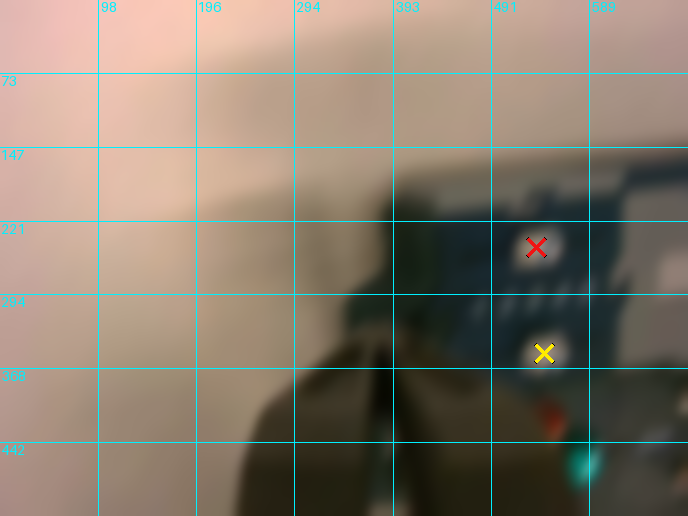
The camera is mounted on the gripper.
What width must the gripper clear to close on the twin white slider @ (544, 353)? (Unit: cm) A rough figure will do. 2
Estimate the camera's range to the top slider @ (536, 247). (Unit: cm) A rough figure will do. 22
